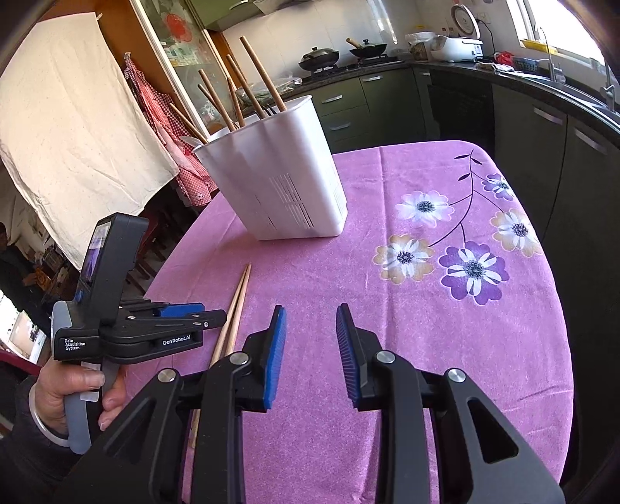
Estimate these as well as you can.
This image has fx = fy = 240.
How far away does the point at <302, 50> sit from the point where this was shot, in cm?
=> 147.7 centimeters
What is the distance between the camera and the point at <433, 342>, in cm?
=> 16.1 centimeters
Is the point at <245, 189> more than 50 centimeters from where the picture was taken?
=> no
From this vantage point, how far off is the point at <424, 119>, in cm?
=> 140.5 centimeters
